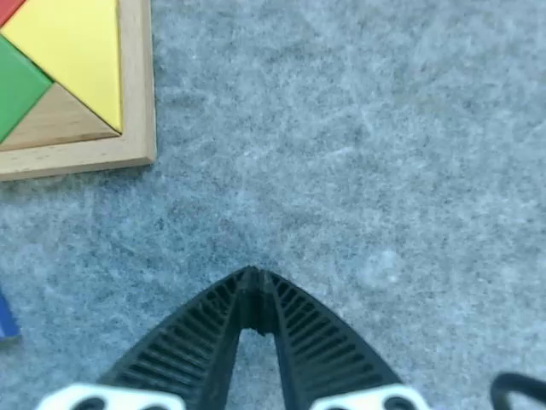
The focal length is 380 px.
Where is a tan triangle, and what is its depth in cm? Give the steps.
Pixel: (60, 120)
Edge pixels: (52, 85), (59, 143)
Size in pixels = √((59 - 52)² + (143 - 85)²) = 58 px
True size ≈ 2.3 cm
Distance from the camera = focal length × true size / size in pixels = 380 × 2.3 / 58 = 15.1 cm
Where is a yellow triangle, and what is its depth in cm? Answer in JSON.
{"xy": [69, 36], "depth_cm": 14.9}
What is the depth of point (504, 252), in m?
0.131
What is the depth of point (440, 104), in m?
0.140
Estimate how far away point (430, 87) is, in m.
0.141
